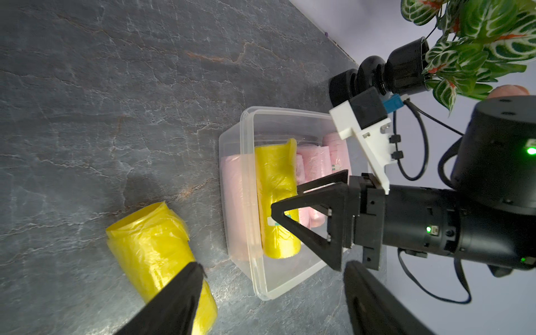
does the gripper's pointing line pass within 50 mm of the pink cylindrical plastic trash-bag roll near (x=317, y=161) No.
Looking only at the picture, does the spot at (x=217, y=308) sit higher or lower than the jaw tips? Lower.
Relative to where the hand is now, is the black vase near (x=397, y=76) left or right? Right.
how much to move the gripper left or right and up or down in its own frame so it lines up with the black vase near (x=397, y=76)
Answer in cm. Right: 24.0 cm, up: 6.8 cm.
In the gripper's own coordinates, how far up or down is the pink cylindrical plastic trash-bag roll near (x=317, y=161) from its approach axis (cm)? Down: 5.5 cm.
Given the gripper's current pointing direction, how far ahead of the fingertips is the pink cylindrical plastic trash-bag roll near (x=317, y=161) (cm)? 23.4 cm.
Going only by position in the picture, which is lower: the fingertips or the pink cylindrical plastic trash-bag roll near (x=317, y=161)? The fingertips.
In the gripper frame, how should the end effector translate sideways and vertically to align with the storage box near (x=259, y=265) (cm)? Left: 1.0 cm, down: 8.3 cm.
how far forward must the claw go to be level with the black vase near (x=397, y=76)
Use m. 0.324 m.
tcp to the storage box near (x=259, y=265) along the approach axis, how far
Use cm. 6.5 cm.
